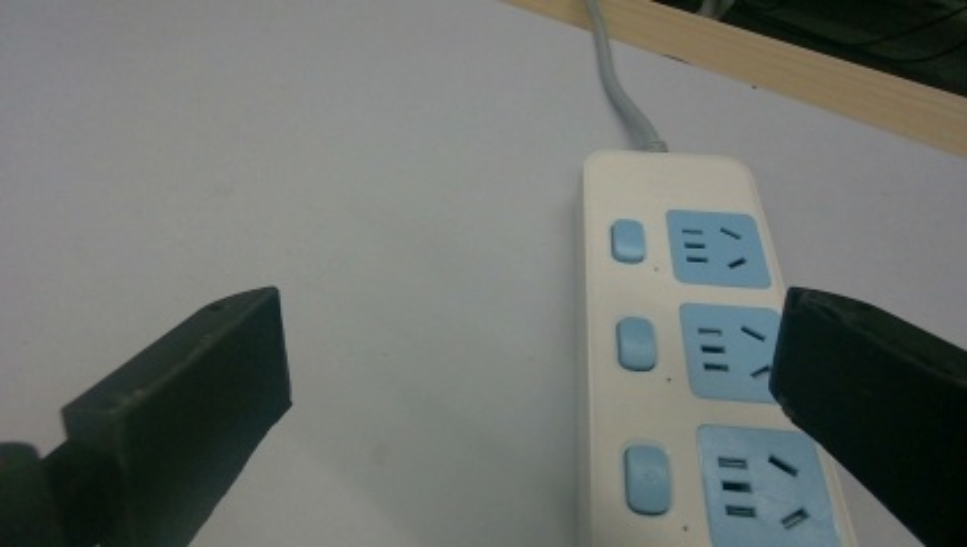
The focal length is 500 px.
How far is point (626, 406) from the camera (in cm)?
15.2
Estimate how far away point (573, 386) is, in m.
0.186
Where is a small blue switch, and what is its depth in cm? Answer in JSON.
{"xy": [635, 331], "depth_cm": 16.5}
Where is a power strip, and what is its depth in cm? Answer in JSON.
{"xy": [705, 475], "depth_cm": 14.0}
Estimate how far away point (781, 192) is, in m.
0.239
